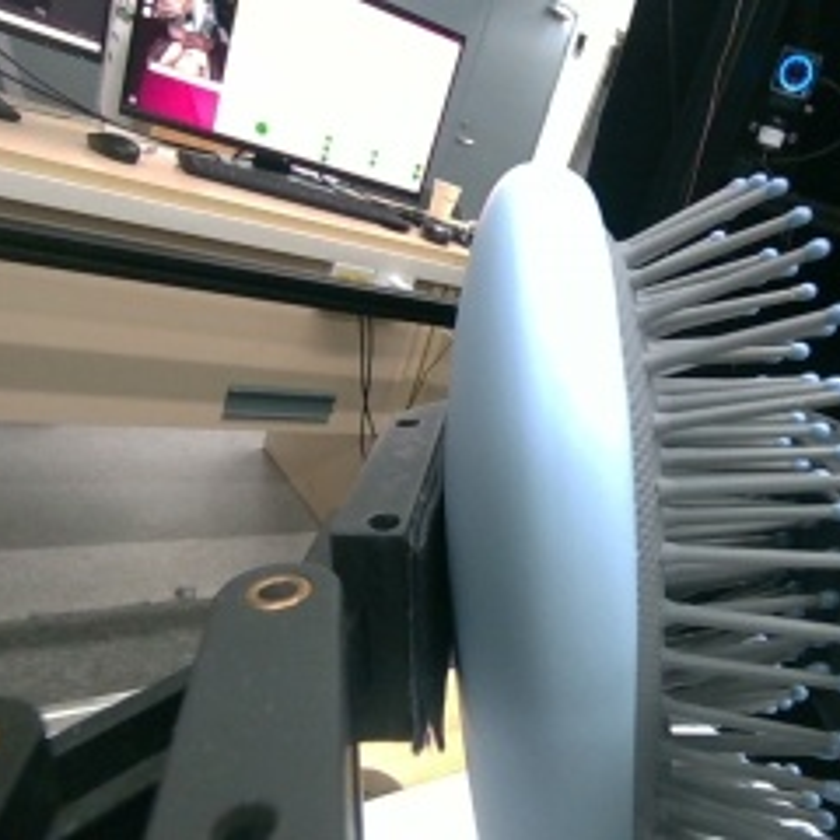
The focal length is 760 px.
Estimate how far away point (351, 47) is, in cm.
150.8
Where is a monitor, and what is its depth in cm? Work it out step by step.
Location: (302, 78)
Endpoints: (133, 34), (441, 113)
Apparent span = √((441 − 133)² + (113 − 34)²) = 318 px
Real span ≈ 59.8 cm
Depth = focal length × real span / apparent span = 760 × 59.8 / 318 = 142.9 cm
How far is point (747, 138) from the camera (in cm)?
134.0
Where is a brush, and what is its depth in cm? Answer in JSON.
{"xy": [603, 754], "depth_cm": 7.0}
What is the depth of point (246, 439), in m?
2.078
